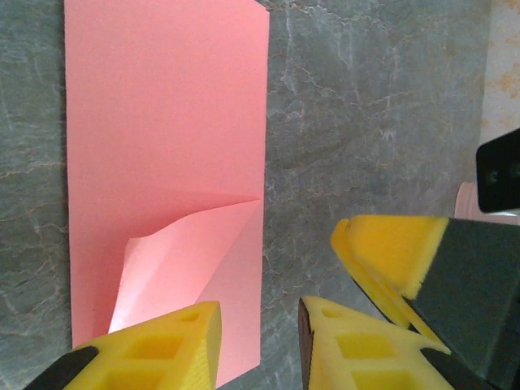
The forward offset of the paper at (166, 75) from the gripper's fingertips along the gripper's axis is 7.1 centimeters.
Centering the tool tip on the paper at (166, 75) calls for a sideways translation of 3.9 centimeters left.
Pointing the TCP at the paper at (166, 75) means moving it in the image up.
